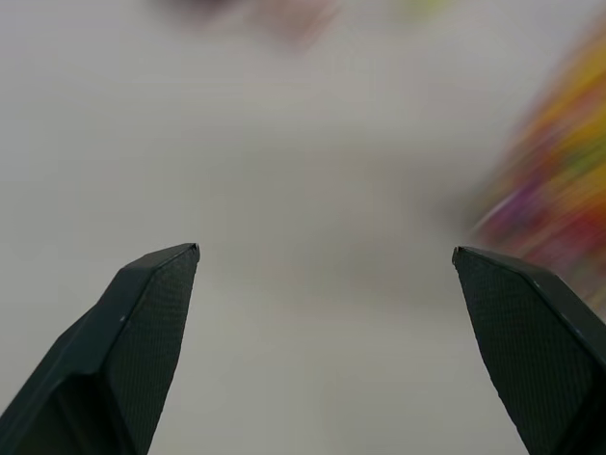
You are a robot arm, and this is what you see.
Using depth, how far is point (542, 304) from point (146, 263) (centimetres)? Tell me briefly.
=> 7.7 cm or so.
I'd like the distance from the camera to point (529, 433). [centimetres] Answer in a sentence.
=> It's roughly 7.1 cm from the lens.
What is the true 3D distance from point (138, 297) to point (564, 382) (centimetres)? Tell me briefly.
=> Looks like 7.4 cm.
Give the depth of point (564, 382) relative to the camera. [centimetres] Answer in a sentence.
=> The camera is 6.2 cm from point (564, 382).
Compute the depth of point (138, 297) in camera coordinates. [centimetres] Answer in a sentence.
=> I'd estimate 6.8 cm.
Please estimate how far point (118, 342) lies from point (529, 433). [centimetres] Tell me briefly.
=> Looks like 7.6 cm.
